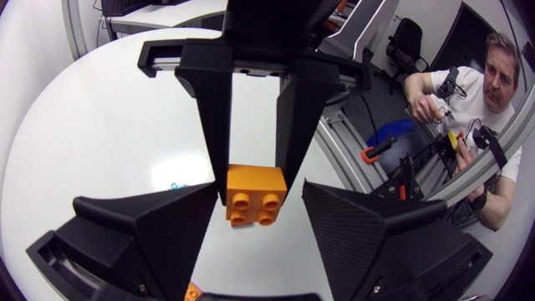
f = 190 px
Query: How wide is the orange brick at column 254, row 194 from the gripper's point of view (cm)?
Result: Around 3.1 cm, I'd say.
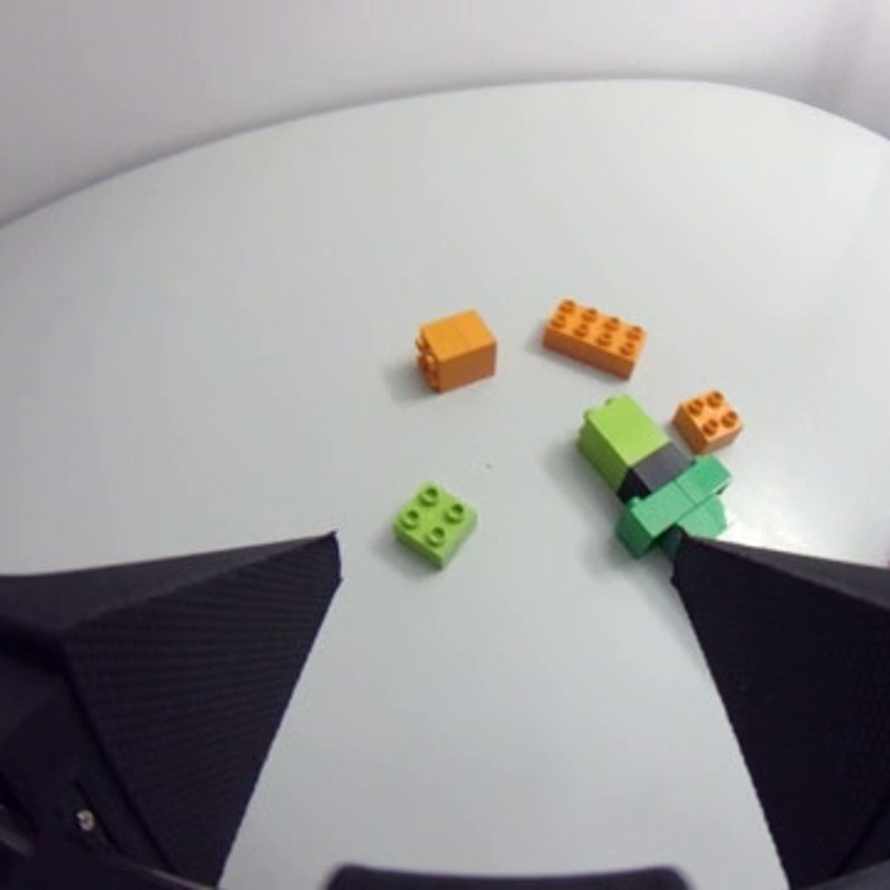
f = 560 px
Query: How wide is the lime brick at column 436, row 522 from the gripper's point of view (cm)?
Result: Around 3.3 cm, I'd say.
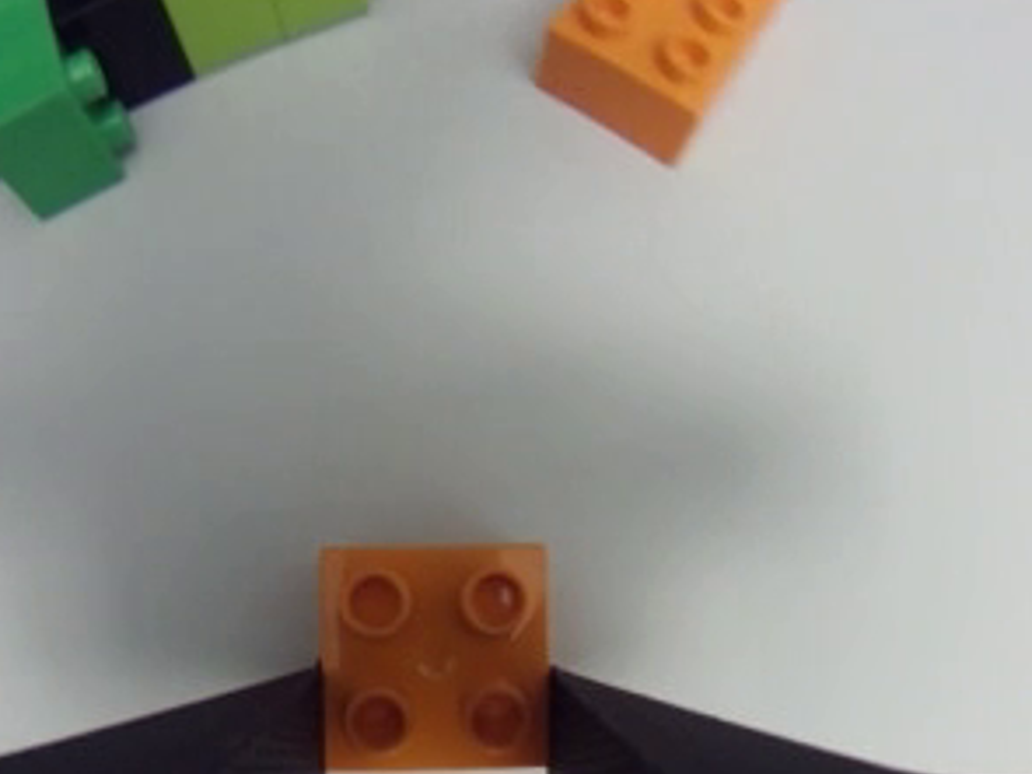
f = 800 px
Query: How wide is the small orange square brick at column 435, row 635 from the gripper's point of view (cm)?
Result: Around 3.2 cm, I'd say.
